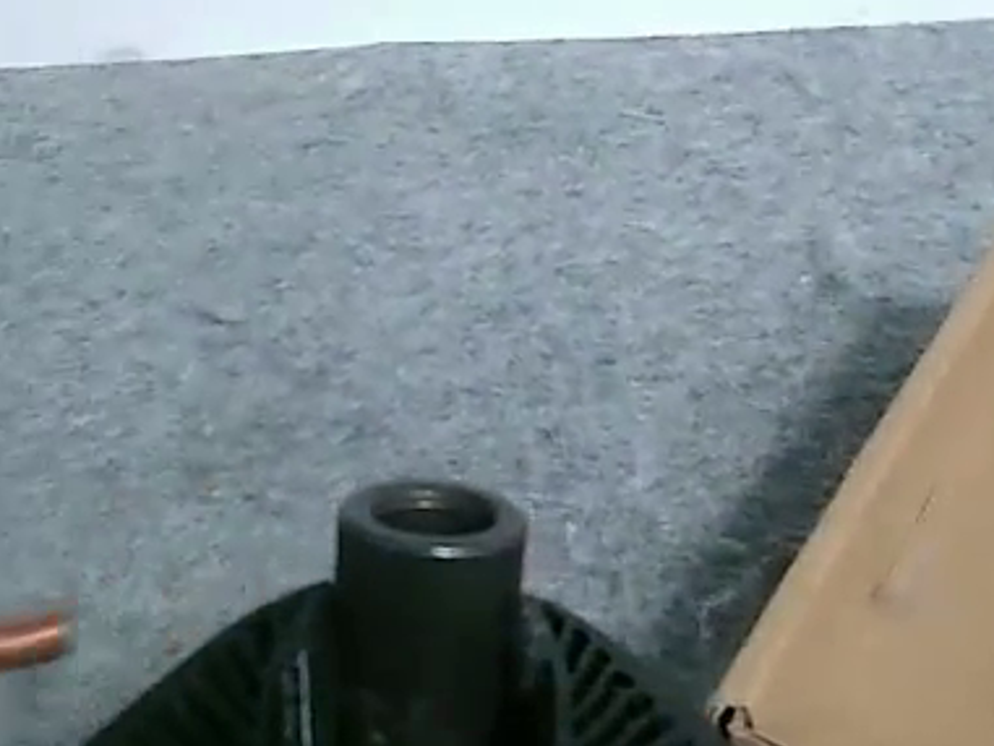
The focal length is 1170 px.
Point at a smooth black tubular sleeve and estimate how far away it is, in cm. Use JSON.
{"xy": [416, 650], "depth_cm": 11.7}
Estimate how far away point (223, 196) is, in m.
0.381
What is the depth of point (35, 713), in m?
0.239
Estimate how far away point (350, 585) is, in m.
0.119
